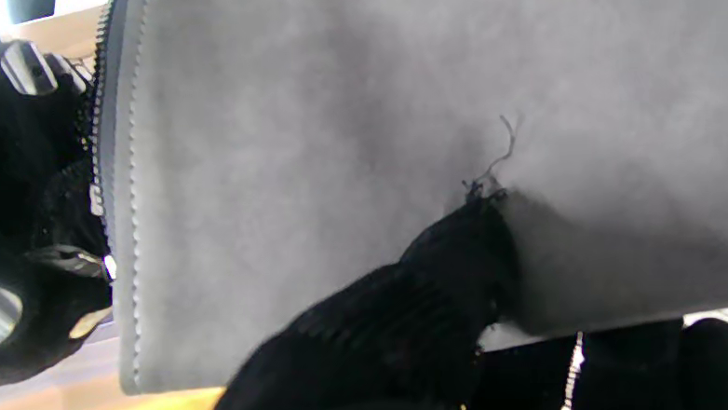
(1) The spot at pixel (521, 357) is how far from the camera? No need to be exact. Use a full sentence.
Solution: Measured from the camera, the spot at pixel (521, 357) is 12 centimetres away.
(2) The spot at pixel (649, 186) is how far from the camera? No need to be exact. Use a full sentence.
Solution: Measured from the camera, the spot at pixel (649, 186) is 11 centimetres away.
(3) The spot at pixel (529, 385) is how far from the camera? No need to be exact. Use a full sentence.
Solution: Measured from the camera, the spot at pixel (529, 385) is 11 centimetres away.
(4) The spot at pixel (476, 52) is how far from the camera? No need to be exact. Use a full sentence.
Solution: Measured from the camera, the spot at pixel (476, 52) is 13 centimetres away.
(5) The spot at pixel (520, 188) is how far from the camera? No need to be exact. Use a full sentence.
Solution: Measured from the camera, the spot at pixel (520, 188) is 12 centimetres away.
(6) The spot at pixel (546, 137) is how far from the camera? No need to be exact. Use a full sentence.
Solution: Measured from the camera, the spot at pixel (546, 137) is 12 centimetres away.
